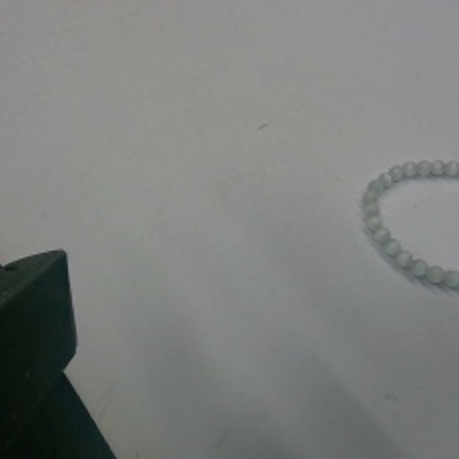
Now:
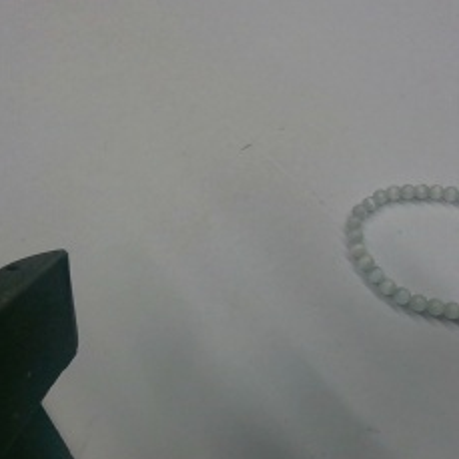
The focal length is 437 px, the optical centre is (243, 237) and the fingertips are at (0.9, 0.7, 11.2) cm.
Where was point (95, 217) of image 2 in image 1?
[114, 194]
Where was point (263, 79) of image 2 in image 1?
[279, 63]
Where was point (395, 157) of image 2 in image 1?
[411, 135]
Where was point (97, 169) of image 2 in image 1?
[116, 149]
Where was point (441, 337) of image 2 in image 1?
[458, 308]
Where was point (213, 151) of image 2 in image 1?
[230, 131]
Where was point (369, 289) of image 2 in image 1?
[385, 261]
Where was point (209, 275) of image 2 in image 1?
[225, 249]
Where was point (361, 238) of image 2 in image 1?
[377, 212]
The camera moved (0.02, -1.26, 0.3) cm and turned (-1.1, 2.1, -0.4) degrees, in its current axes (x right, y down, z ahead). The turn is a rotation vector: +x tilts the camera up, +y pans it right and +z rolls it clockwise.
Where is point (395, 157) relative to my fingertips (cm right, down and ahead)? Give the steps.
Match in image 1: (411, 135)
Lens distortion: small
Corrected for the turn = (411, 135) rotated by (1.1, -2.1, 0.4) degrees = (394, 129)
Parallax in y = 129 - 157 = -28 px
Pixels from centre = 129 - 237 = -108 px
Depth = (focal length * move down - pixels from centre * move ahead) / parallax = (437 * (-1.26) - (-108) * 0.3) / (-28) = (-550.62 - (-32.4)) / (-28) = -518.22 / (-28) = 18.5 cm
Right of the camera = (x - centre x) * depth / focal length = (395 - 243) * 18.5 / 437 = 6.4 cm
Down from the camera = (y - centre y) * depth / focal length = (157 - 237) * 18.5 / 437 = -3.4 cm
From the fingertips = (right, down, depth) - fingertips = (6.4, -3.4, 18.5) - (0.9, 0.7, 11.2) = (5.5, -4.1, 7.3) cm
Would the fingertips close on that exact spot? no
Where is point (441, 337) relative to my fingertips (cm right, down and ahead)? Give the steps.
Match in image 1: (458, 308)
Lens distortion: small
Corrected for the turn = (458, 308) rotated by (1.1, -2.1, 0.4) degrees = (437, 300)
Parallax in y = 300 - 337 = -37 px
Pixels from centre = 300 - 237 = 63 px
Depth = (focal length * move down - pixels from centre * move ahead) / parallax = (437 * (-1.26) - 63 * 0.3) / (-37) = (-550.62 - 18.9) / (-37) = -569.52 / (-37) = 15.4 cm
Right of the camera = (x - centre x) * depth / focal length = (441 - 243) * 15.4 / 437 = 7.0 cm
Down from the camera = (y - centre y) * depth / focal length = (337 - 237) * 15.4 / 437 = 3.5 cm
From the fingertips = (right, down, depth) - fingertips = (7.0, 3.5, 15.4) - (0.9, 0.7, 11.2) = (6.1, 2.8, 4.2) cm
Would the fingertips close on that exact spot? no
